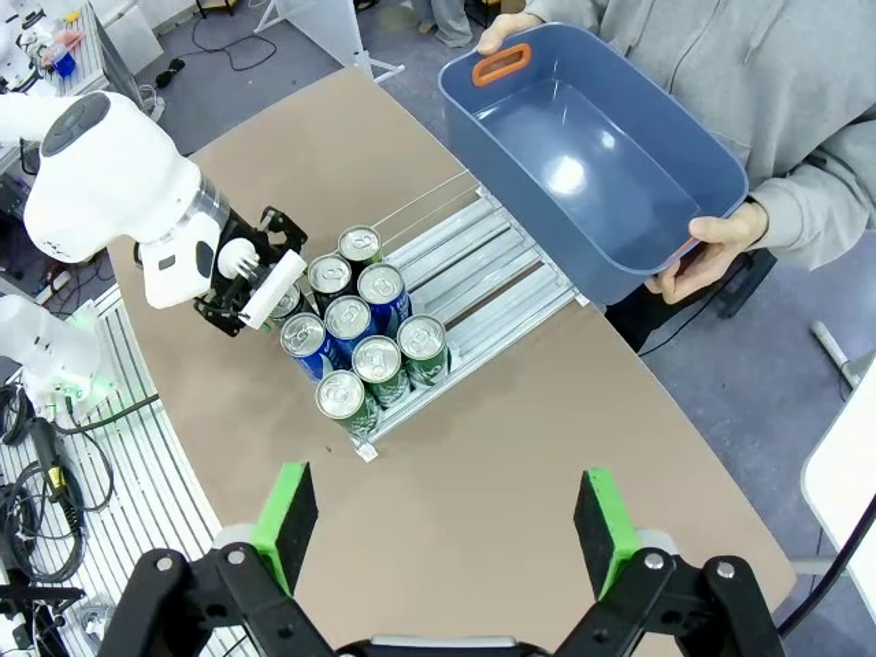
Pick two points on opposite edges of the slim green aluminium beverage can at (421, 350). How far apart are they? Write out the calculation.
Physical span ~ 4.4 cm
Edges: (405, 356), (445, 343)
Span in pixels = sqrt((445 - 405)**2 + (356 - 343)**2) = 42 px
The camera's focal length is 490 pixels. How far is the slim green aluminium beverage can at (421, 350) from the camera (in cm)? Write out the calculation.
Depth = focal length * physical span / span in pixels = 490 * 4.4 / 42 = 51.3 cm
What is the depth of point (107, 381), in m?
0.802
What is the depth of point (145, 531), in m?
0.712
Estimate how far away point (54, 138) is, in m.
0.280
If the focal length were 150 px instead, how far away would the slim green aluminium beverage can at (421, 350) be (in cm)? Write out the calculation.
Depth = focal length * physical span / span in pixels = 150 * 4.4 / 42 = 15.7 cm
